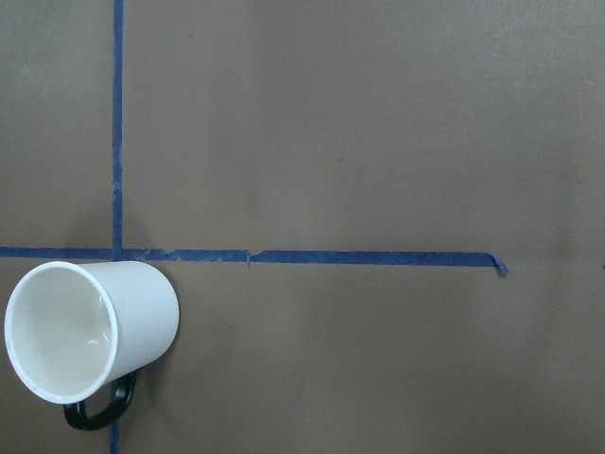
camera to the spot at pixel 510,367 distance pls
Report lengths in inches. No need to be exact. 12 inches
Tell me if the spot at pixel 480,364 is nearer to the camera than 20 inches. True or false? true
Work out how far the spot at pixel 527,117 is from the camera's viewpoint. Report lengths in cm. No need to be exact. 29 centimetres
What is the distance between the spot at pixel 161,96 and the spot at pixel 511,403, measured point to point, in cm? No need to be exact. 36 centimetres
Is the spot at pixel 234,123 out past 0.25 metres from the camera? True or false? true
